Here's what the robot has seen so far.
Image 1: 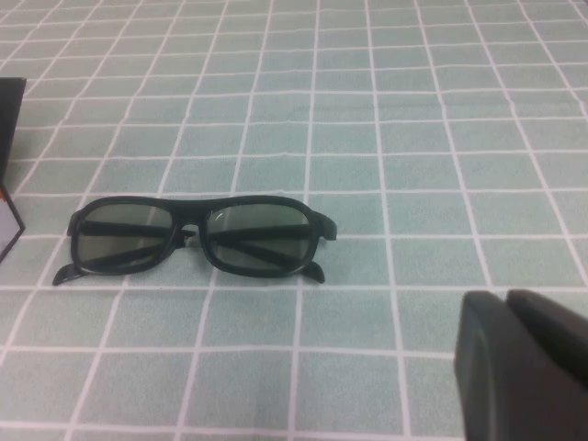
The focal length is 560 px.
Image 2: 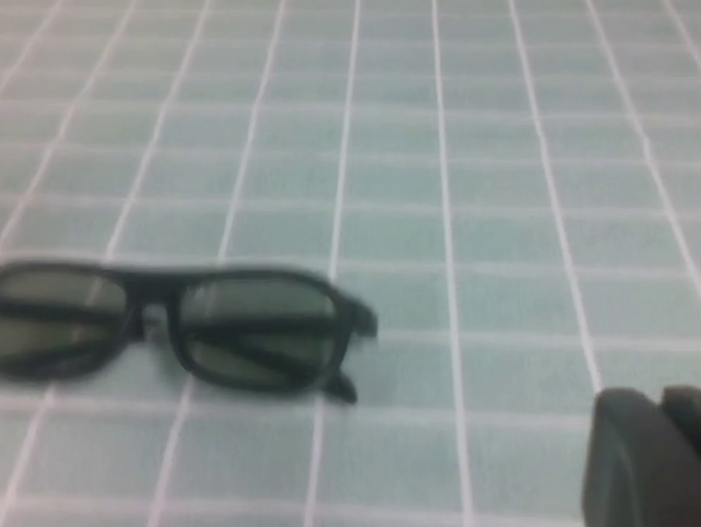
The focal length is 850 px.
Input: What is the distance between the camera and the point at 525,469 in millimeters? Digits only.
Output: 308
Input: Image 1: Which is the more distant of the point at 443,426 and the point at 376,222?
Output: point at 376,222
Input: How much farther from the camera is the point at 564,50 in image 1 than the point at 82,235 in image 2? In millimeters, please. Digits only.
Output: 137
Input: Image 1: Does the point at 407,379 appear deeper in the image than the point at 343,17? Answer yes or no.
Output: no
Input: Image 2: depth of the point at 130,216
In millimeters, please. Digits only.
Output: 442
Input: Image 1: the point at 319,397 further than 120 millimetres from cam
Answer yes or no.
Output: yes
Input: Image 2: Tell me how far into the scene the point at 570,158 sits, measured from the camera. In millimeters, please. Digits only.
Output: 490
